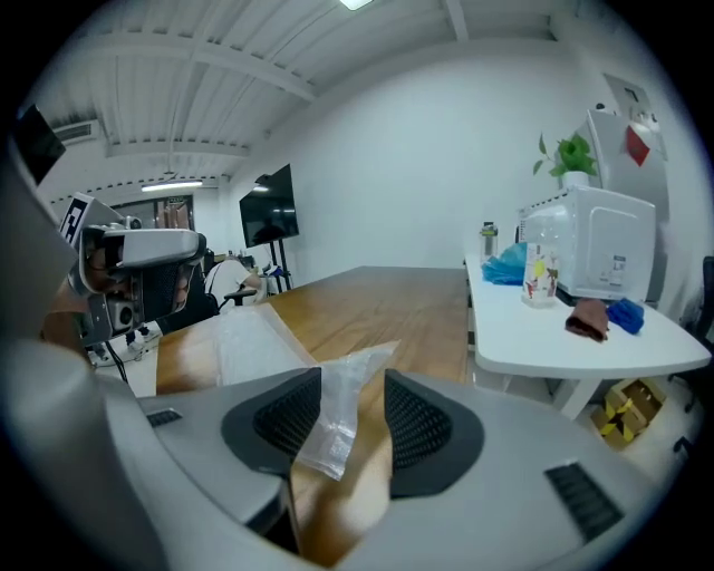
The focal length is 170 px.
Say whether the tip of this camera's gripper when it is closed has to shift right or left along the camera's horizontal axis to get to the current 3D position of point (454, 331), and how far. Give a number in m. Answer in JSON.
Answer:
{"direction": "right", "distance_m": 0.176}

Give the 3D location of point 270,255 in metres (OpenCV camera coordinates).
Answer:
(-1.350, -0.433, 2.465)

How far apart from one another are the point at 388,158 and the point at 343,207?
1.974 feet

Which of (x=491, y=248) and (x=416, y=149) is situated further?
(x=416, y=149)

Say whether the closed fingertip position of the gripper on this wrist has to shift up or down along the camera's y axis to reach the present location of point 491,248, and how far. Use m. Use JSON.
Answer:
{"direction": "up", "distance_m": 0.190}

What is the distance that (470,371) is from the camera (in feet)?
0.575

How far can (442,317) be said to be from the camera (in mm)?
312

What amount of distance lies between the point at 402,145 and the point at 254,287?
183.8 centimetres

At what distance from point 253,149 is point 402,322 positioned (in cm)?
347.9

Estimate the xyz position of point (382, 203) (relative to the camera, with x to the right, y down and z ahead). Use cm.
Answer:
(21.4, -66.1, 130.2)

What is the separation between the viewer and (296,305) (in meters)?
0.466

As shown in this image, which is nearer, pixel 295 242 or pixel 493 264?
pixel 493 264

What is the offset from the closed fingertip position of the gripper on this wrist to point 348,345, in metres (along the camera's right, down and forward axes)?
(-0.005, 0.048, 0.157)

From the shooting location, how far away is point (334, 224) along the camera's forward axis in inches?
64.06

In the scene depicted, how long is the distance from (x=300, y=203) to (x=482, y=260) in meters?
1.903

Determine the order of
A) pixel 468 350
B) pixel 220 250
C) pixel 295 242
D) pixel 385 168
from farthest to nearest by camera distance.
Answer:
pixel 220 250
pixel 295 242
pixel 385 168
pixel 468 350

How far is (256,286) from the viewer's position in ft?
5.084

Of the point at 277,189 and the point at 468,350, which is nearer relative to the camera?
the point at 468,350

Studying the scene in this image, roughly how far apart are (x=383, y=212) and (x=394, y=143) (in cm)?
58.1

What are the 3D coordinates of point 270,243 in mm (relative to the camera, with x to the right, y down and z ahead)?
(-1048, -487, 1899)

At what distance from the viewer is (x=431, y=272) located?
0.689m

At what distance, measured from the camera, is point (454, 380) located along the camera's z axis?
0.163m

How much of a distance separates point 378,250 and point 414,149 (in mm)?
859

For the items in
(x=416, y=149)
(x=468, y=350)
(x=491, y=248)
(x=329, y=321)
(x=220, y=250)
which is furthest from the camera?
(x=220, y=250)

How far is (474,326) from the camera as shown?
23.9cm

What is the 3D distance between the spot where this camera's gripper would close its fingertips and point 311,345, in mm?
185

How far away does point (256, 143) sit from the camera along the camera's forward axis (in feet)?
6.771
